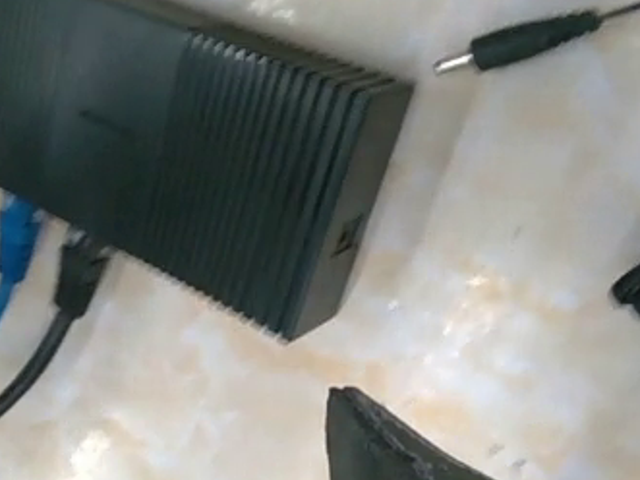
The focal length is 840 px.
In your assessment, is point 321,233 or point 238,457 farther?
point 238,457

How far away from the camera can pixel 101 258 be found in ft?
0.819

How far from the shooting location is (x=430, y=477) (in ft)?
0.334

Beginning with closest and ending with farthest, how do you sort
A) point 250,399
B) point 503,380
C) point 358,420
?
1. point 358,420
2. point 503,380
3. point 250,399

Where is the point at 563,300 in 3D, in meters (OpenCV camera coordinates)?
(0.056, 0.015, 0.209)

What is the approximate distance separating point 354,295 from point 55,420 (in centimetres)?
13.3

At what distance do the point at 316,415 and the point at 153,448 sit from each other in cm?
6.6

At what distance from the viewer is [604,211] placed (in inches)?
7.90

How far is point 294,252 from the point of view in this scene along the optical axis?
0.204 metres

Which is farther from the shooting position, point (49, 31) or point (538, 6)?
point (49, 31)

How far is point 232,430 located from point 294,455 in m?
0.022

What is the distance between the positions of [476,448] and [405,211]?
6.5 cm

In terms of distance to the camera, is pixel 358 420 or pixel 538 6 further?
pixel 538 6

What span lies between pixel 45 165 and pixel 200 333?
69 mm

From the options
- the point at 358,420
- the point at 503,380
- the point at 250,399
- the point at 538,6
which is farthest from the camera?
the point at 250,399

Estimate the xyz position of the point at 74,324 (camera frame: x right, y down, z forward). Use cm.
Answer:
(-8.5, 2.9, 27.8)

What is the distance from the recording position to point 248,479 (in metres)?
0.261

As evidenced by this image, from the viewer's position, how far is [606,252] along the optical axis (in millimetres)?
202

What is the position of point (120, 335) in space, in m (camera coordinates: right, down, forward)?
(-0.066, 0.032, 0.270)

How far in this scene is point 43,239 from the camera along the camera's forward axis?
0.907ft

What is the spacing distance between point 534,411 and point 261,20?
12.2 centimetres

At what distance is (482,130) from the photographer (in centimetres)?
20.7

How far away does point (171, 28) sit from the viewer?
20.7 centimetres
